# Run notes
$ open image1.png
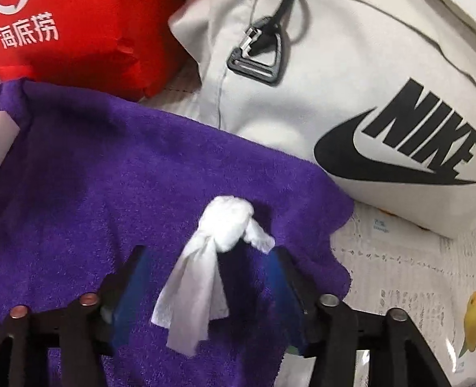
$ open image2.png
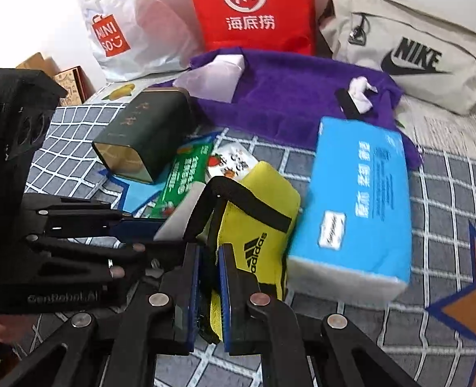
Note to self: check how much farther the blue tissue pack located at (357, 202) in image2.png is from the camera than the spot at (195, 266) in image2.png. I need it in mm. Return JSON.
{"value_mm": 65}

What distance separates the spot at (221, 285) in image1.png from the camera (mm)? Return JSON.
{"value_mm": 122}

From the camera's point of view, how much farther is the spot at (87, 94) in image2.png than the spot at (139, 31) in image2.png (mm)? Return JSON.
{"value_mm": 395}

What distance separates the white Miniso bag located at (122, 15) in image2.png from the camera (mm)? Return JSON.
{"value_mm": 347}

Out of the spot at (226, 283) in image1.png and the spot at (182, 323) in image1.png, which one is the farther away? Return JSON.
{"value": "spot at (226, 283) in image1.png"}

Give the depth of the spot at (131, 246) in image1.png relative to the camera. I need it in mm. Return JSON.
{"value_mm": 139}

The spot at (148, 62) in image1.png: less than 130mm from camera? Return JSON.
{"value": false}

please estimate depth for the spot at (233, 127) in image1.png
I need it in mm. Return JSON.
{"value_mm": 154}

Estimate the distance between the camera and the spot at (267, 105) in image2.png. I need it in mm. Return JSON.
{"value_mm": 347}

